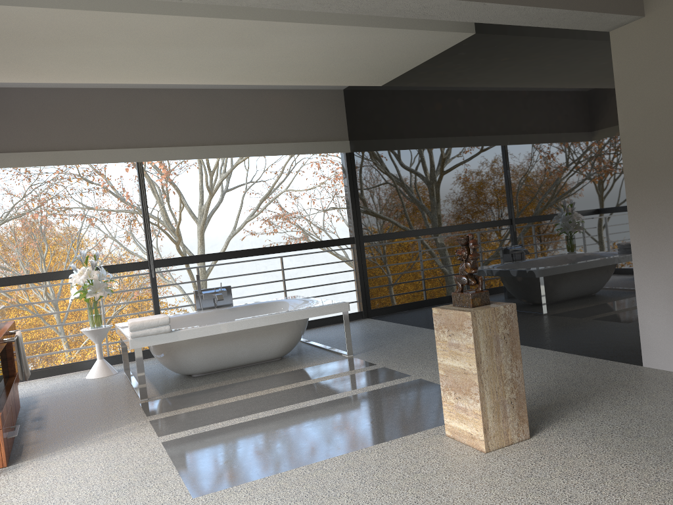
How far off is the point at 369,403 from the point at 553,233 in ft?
6.69

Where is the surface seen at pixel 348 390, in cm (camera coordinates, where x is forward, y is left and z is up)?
(427, -9, -105)

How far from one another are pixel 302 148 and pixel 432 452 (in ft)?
16.4

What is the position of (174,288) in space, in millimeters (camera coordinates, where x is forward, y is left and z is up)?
(8103, 2252, -579)

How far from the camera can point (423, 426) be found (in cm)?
333

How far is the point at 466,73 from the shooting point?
5.36 meters

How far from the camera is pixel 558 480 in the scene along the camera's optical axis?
2.48 m

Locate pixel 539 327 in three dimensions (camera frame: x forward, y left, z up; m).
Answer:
(4.88, -1.70, -0.67)

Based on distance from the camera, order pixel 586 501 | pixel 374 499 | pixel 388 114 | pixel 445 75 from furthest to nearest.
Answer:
1. pixel 388 114
2. pixel 445 75
3. pixel 374 499
4. pixel 586 501

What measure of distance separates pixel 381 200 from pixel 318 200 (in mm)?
2636

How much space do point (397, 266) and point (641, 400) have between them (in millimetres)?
3699

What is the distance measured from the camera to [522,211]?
492 centimetres

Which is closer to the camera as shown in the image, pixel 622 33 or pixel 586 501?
pixel 586 501

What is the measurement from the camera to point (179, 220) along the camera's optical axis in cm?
1720

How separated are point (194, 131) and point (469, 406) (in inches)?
195

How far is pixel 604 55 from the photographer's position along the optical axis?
4037 mm

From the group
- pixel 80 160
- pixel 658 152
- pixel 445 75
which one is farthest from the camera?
pixel 80 160

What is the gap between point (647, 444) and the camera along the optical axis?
274cm

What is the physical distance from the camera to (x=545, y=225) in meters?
4.70

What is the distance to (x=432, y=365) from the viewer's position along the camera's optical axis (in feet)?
15.5

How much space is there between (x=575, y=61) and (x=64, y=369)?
562 centimetres

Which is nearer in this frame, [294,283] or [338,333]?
[338,333]

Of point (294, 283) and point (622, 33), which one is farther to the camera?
point (294, 283)
